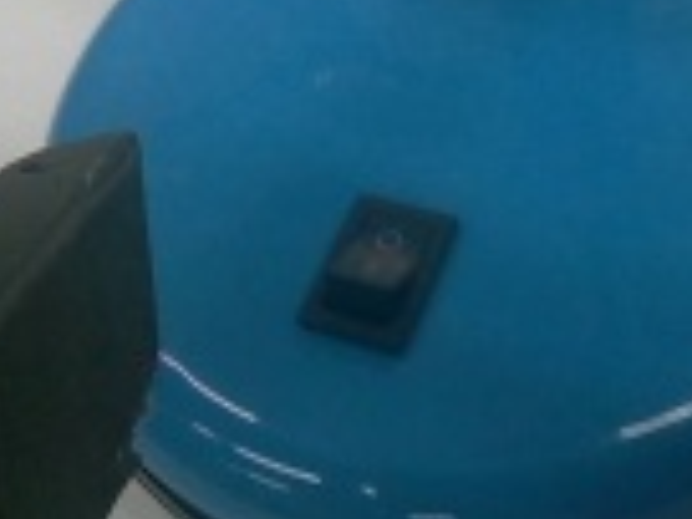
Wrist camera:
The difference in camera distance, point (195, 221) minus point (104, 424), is three inches.
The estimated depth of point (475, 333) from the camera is six inches.
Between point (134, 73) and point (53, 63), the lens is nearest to point (134, 73).
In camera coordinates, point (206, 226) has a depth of six inches.
